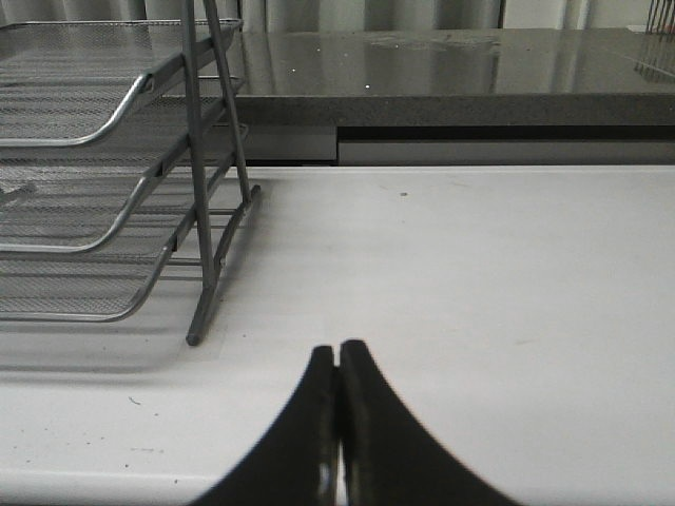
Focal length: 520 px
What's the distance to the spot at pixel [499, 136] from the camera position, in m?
about 0.675 m
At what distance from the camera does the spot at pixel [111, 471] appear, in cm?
about 29.6 cm
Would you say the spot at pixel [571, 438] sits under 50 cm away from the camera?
yes
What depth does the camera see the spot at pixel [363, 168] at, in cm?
about 69.1 cm
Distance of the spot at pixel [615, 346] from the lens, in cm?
about 38.0 cm
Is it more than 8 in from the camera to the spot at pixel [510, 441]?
yes
